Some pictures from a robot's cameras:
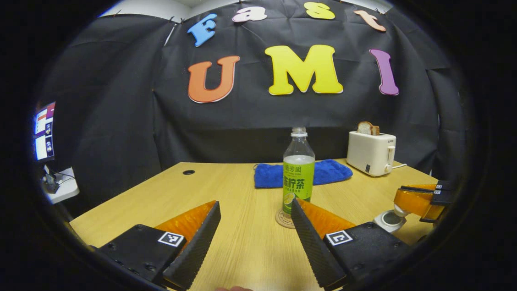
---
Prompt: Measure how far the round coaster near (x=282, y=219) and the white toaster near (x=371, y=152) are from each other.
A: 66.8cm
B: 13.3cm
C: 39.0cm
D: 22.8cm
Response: C

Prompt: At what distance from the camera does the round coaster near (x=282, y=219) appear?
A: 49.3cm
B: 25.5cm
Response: B

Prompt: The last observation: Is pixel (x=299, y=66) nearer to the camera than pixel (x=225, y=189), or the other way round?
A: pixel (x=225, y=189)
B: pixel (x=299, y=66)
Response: A

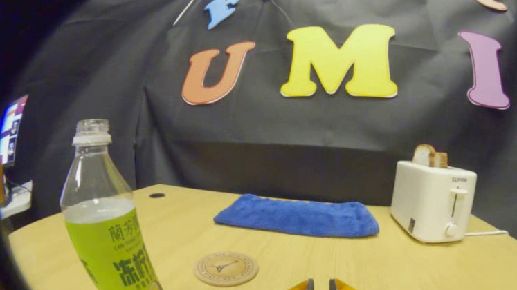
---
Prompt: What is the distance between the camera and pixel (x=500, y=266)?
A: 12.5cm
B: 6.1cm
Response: A

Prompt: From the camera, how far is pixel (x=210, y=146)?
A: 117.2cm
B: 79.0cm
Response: B

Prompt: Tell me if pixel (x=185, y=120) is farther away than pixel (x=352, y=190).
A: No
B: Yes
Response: B

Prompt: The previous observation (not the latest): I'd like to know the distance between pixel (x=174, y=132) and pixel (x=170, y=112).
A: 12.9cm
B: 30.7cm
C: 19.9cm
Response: A

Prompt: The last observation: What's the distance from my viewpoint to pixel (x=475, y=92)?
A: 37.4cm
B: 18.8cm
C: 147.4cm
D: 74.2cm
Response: A

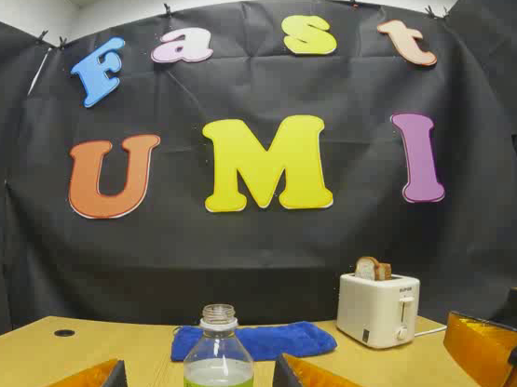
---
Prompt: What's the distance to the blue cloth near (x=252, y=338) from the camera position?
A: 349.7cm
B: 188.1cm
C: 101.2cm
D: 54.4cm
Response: D

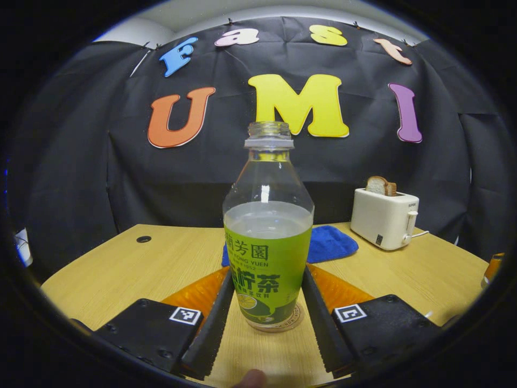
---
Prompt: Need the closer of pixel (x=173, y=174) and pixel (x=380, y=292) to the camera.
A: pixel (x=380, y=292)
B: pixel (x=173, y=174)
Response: A

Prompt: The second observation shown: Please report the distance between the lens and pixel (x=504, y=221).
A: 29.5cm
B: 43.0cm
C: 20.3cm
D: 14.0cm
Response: A

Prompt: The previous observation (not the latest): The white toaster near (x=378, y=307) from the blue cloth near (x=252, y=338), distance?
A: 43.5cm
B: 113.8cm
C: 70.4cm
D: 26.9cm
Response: D

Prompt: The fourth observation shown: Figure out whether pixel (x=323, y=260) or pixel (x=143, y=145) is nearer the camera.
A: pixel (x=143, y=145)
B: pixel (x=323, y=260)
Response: B

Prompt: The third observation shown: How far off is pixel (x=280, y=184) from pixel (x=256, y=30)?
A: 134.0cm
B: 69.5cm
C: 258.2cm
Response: B

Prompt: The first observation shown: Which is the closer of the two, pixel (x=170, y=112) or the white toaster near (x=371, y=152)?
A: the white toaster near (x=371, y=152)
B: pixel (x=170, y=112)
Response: A

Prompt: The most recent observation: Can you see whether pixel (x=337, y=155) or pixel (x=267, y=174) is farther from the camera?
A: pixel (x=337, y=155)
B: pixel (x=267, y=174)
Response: A

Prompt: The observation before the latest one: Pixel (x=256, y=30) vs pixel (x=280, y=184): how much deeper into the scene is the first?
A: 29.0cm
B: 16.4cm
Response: B

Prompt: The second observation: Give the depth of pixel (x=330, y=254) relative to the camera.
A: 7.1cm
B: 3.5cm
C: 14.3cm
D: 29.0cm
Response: D

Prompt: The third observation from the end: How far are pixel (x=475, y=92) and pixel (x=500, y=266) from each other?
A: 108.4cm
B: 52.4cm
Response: B

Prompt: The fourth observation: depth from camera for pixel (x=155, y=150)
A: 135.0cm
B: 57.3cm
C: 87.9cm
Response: B

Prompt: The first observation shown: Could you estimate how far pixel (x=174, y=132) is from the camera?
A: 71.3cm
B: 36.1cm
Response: A

